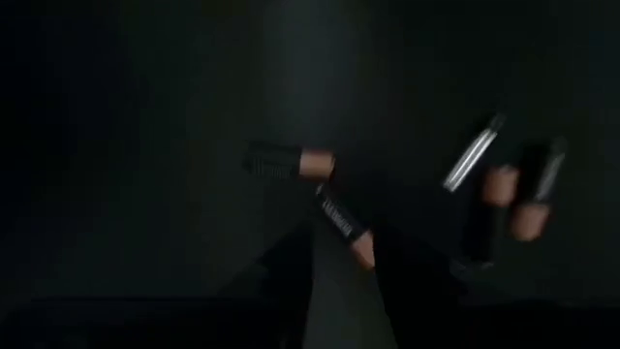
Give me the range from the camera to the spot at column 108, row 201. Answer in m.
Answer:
0.191 m.
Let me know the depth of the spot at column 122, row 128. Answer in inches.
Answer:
About 7.5 in from the camera.
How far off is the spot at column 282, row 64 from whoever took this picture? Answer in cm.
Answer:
I'd estimate 17.9 cm.
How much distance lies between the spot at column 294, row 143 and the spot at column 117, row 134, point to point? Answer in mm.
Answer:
Around 110 mm, point to point.
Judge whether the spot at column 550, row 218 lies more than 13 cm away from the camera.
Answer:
Yes
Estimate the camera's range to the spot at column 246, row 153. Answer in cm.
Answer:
Looks like 17.2 cm.
